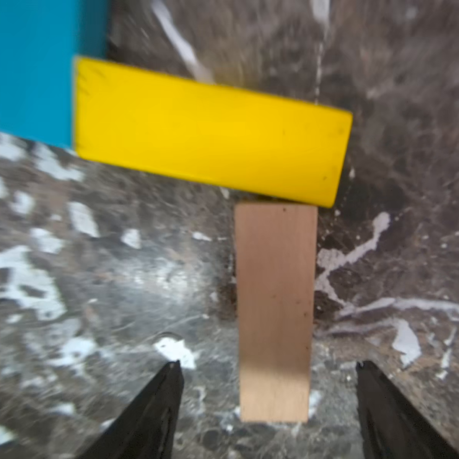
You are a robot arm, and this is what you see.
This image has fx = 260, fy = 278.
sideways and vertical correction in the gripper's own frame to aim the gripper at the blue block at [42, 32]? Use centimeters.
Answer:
7.0 centimeters left and 10.3 centimeters up
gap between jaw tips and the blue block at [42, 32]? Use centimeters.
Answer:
about 12.9 centimeters
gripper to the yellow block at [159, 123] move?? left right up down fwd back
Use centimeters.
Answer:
3.7 centimeters left, 7.9 centimeters up and 2.8 centimeters forward
